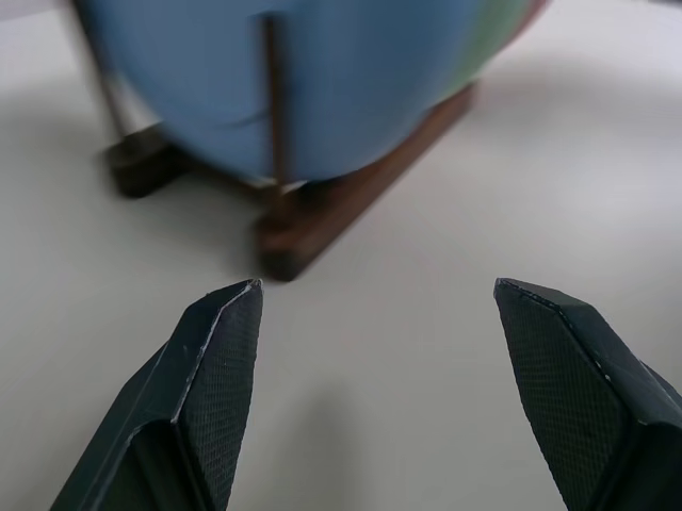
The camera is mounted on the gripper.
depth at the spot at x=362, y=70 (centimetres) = 12.8
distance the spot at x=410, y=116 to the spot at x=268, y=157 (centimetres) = 5.8
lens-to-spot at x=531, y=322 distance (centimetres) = 8.6
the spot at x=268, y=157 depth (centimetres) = 16.8
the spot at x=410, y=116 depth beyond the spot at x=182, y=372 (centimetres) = 8.3
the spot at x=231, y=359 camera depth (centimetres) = 8.0
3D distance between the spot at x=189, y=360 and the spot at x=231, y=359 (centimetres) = 1.5
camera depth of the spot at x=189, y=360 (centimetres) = 6.6
